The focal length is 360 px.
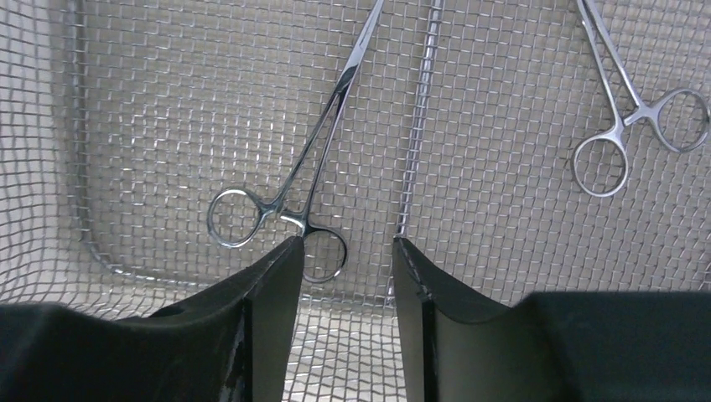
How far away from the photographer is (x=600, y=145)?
0.533ft

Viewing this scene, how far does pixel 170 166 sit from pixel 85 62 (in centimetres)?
5.5

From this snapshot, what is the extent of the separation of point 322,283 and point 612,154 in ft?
0.480

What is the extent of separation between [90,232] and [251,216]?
7.7 centimetres

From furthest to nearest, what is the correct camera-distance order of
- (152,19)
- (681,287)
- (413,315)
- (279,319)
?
(681,287)
(152,19)
(279,319)
(413,315)

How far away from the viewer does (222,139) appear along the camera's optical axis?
0.530 ft

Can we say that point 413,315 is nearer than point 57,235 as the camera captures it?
Yes

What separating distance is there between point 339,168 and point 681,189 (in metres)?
0.158

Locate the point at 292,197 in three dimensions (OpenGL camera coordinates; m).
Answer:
(-0.032, 0.001, -0.167)

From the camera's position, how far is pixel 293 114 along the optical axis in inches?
6.27

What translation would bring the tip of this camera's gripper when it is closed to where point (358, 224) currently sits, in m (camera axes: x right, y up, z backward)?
(0.004, 0.007, -0.020)

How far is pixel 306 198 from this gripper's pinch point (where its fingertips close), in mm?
32

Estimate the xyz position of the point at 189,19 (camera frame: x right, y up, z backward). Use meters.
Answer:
(-0.073, 0.075, -0.151)

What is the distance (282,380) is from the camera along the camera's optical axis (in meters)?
0.103

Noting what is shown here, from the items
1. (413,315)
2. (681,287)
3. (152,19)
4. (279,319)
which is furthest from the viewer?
(681,287)

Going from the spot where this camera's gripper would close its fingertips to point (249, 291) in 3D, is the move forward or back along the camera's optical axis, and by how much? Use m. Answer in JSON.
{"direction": "back", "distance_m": 0.062}

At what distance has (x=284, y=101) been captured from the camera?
158 millimetres

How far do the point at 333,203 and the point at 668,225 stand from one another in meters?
0.158

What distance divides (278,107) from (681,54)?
0.574 ft

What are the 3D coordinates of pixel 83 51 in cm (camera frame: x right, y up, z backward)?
(-11.9, 6.3, -15.3)

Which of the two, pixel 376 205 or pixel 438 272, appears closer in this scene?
pixel 438 272

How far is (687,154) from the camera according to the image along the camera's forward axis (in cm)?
16.3

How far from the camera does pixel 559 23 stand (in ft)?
0.499

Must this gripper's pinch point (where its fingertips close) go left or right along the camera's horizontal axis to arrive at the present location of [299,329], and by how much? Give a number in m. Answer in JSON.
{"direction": "left", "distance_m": 0.025}

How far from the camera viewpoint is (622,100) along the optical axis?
158 mm

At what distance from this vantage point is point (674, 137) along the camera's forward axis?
0.162m

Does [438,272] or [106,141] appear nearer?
[438,272]
